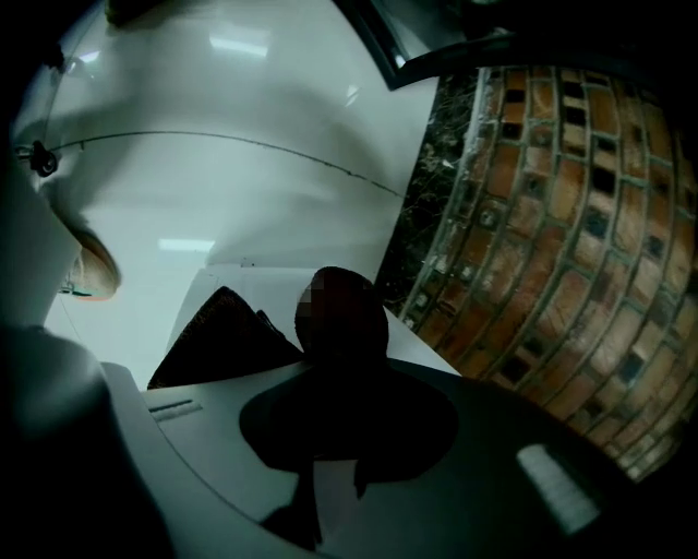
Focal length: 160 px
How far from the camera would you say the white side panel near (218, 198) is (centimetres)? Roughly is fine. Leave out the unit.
19
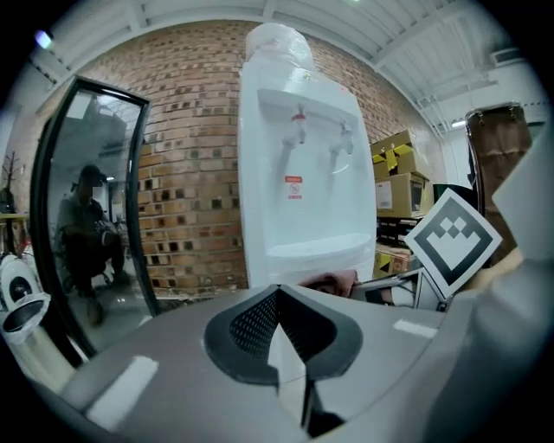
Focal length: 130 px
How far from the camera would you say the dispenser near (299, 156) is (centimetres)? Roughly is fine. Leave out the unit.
23
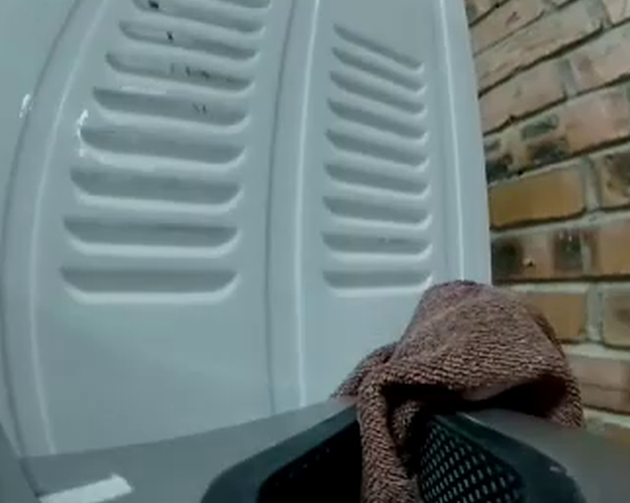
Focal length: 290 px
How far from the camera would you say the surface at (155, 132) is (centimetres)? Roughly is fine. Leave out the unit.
9
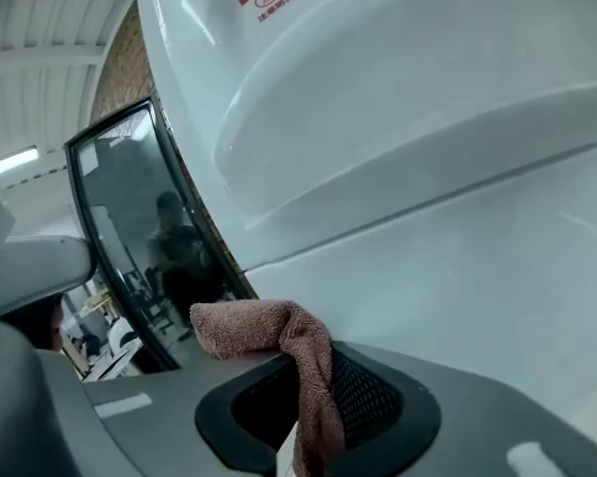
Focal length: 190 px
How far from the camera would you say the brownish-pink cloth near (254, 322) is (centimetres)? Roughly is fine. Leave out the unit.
9
